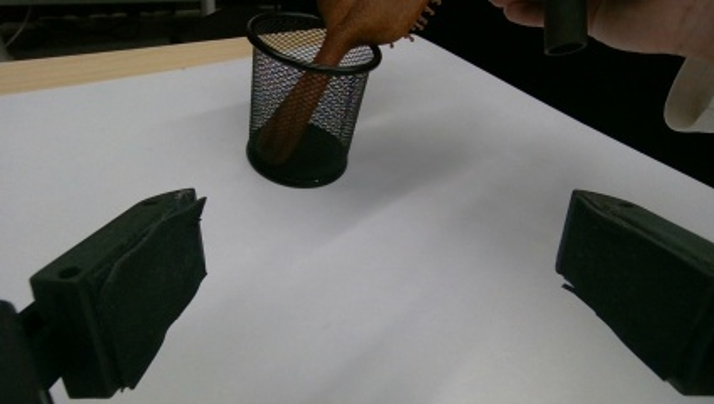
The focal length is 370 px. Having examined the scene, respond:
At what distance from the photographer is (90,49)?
154.9 centimetres

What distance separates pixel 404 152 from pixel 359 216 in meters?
0.105

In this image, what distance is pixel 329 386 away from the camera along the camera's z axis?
181 mm

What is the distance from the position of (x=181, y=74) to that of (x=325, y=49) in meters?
0.185

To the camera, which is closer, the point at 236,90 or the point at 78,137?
the point at 78,137

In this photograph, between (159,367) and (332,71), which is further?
(332,71)

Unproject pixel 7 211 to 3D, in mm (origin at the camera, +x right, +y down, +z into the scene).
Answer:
(-202, 5, 210)

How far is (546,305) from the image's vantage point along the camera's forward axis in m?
0.249

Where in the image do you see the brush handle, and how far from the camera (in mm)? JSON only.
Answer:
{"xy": [290, 118], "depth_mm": 246}

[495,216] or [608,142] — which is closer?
[495,216]

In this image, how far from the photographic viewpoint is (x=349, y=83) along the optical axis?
0.233 meters

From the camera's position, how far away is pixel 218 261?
0.217 metres

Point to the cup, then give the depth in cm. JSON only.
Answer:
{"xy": [312, 101], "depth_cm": 23.5}

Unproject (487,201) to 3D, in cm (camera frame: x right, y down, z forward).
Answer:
(11.4, -0.1, 31.9)

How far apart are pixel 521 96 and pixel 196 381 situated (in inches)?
20.23

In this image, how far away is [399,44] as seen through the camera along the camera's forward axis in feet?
1.819

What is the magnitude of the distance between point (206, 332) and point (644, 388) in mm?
257

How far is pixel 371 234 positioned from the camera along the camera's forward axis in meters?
0.260

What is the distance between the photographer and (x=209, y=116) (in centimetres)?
31.8
